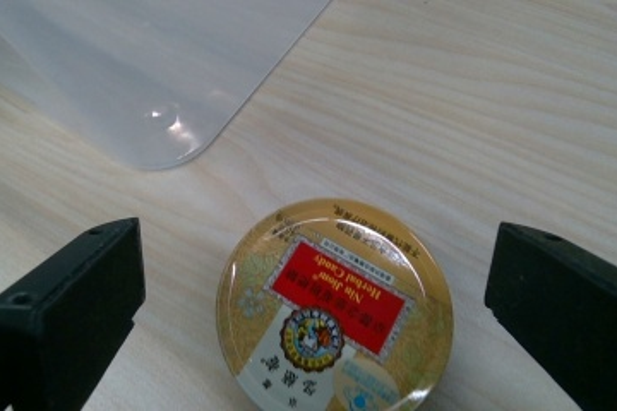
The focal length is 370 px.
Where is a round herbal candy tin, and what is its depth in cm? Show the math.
Pixel: (335, 302)
Endpoints: (218, 302), (451, 305)
Size in pixels = √((451 − 218)² + (305 − 302)²) = 233 px
Physical size ≈ 6.8 cm
Distance from the camera = focal length × physical size ÷ size in pixels = 370 × 6.8 ÷ 233 = 10.8 cm
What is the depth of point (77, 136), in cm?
16.9
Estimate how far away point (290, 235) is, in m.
0.119
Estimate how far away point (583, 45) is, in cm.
17.6
